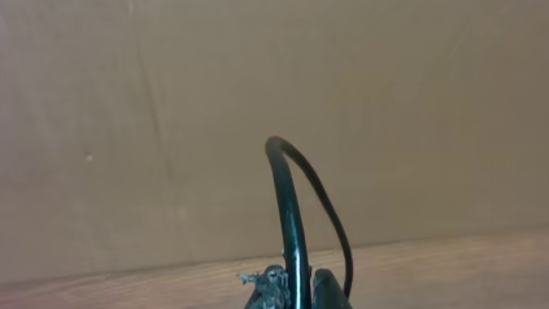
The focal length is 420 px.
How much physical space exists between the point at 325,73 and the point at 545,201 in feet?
1.459

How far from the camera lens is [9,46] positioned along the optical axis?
1.577 ft

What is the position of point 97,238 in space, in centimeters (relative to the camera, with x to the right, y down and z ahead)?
(-26.2, 12.4, 65.8)

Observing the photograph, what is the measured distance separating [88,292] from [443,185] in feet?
1.861

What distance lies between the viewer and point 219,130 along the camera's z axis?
55.4cm

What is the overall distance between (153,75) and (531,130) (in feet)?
1.687

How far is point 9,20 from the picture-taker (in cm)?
46.3

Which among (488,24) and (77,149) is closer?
(488,24)

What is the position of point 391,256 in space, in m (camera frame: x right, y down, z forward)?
(0.188, 0.162, 0.668)

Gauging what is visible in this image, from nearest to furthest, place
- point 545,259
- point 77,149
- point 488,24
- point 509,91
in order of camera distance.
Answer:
point 488,24 < point 509,91 < point 77,149 < point 545,259

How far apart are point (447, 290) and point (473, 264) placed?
0.069m

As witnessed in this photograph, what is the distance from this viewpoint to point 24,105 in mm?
526

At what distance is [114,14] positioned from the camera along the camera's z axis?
461 mm

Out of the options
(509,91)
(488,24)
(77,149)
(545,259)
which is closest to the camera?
(488,24)

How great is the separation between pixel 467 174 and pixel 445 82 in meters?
0.171

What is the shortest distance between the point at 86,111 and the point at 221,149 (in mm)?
171

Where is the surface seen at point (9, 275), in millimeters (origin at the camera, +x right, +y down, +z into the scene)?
(-409, 188, 696)

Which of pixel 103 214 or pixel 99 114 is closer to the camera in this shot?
pixel 99 114

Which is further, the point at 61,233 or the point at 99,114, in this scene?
the point at 61,233

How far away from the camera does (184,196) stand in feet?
2.026

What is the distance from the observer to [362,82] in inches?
20.31

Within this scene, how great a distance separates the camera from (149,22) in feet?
1.531

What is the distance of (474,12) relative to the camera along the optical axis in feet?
1.513
